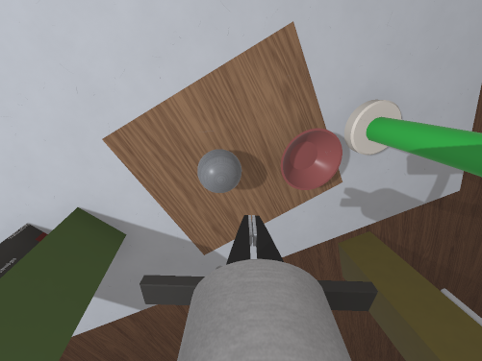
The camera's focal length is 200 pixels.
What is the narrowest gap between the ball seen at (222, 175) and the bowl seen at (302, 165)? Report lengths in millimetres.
Approximately 63mm
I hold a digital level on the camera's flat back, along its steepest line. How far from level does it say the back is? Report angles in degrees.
Approximately 26°
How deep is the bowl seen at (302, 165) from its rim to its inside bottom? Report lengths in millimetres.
Approximately 29mm
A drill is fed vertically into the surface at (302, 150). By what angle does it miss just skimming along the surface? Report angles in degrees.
Approximately 90°
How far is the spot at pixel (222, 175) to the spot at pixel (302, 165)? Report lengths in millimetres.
Approximately 159mm
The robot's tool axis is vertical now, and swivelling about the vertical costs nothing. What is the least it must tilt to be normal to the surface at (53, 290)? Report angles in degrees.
Approximately 90°
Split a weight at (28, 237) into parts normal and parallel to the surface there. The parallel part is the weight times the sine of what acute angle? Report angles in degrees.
Approximately 90°
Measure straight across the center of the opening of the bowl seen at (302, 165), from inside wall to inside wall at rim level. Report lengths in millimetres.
Approximately 97mm
